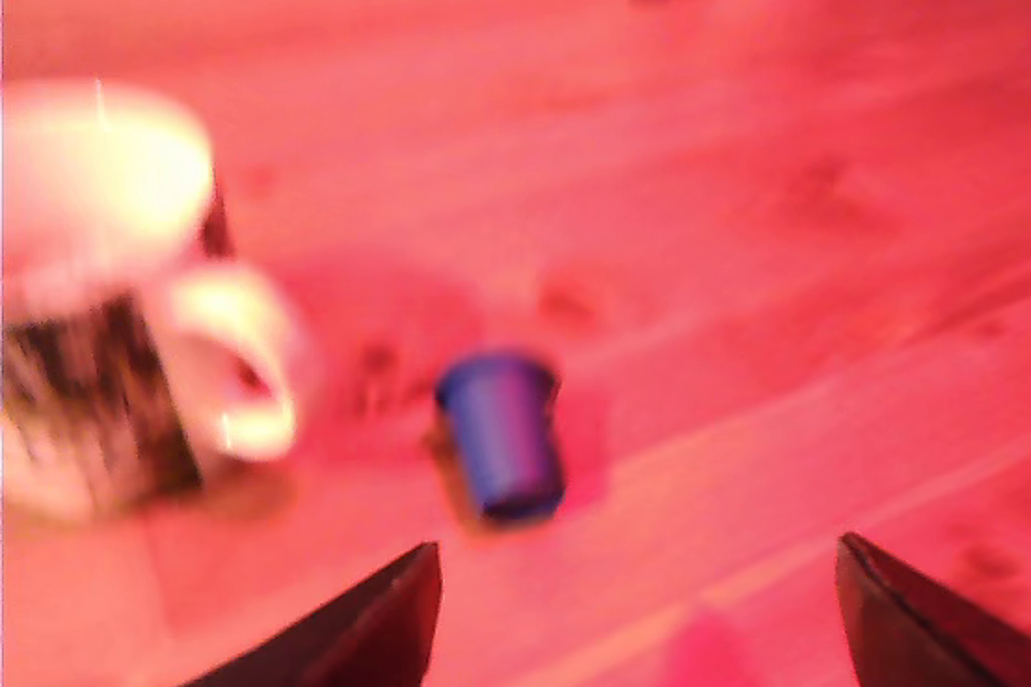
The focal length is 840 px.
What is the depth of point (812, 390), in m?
0.27
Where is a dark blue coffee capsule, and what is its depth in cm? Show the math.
Position in the image: (494, 397)
Opposite edges: (494, 352), (504, 517)
Size in pixels = sqrt((504 - 494)^2 + (517 - 352)^2) = 165 px
Real size: about 4.4 cm
Depth = focal length * real size / size in pixels = 840 * 4.4 / 165 = 22.4 cm
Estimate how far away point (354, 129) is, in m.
0.36
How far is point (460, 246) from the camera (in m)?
0.31
